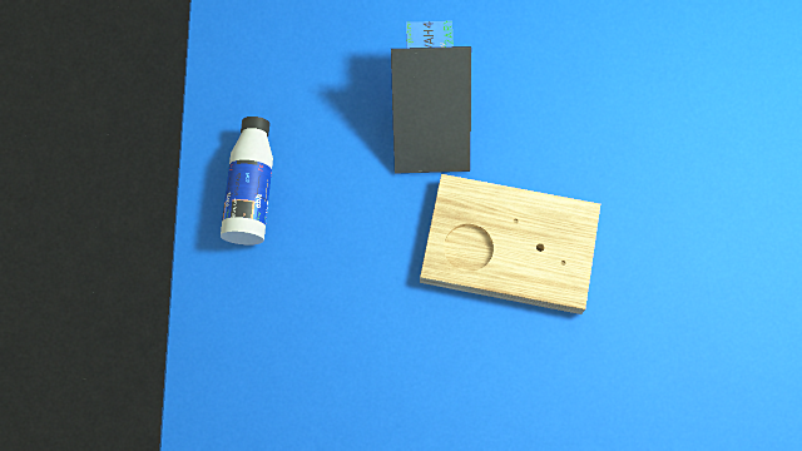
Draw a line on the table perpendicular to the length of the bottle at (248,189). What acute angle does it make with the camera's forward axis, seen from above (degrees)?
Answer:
87 degrees
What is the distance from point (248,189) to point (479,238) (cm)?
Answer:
24 centimetres
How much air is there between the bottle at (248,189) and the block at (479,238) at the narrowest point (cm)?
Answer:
17 centimetres
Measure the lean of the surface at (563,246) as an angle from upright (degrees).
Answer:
90 degrees
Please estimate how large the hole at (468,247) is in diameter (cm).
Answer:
5 centimetres
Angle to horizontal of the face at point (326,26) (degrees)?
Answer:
0 degrees
